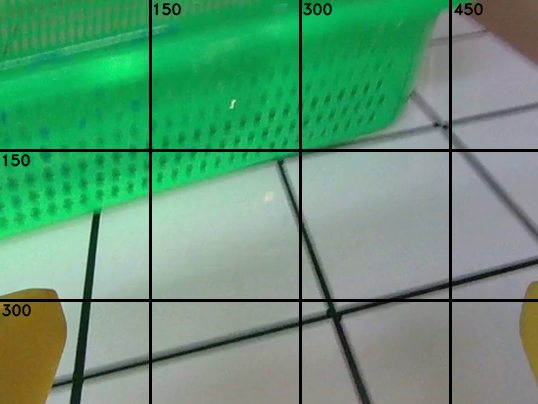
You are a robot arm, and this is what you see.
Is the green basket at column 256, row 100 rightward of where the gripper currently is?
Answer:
no
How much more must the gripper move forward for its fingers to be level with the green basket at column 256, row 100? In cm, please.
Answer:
12.7
